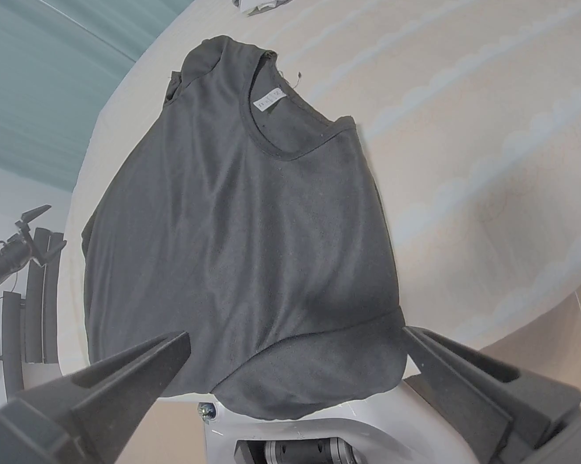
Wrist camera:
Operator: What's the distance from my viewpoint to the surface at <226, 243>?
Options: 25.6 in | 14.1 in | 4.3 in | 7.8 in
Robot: 7.8 in
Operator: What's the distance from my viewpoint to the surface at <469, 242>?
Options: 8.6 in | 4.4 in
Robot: 4.4 in
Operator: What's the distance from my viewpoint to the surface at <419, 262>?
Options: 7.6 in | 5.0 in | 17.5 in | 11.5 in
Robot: 5.0 in
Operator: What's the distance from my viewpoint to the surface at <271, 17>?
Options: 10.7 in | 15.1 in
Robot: 10.7 in
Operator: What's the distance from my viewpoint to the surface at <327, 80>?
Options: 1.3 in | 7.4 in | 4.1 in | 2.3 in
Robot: 7.4 in
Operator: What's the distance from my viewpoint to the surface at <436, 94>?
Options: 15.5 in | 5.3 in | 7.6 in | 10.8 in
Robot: 5.3 in
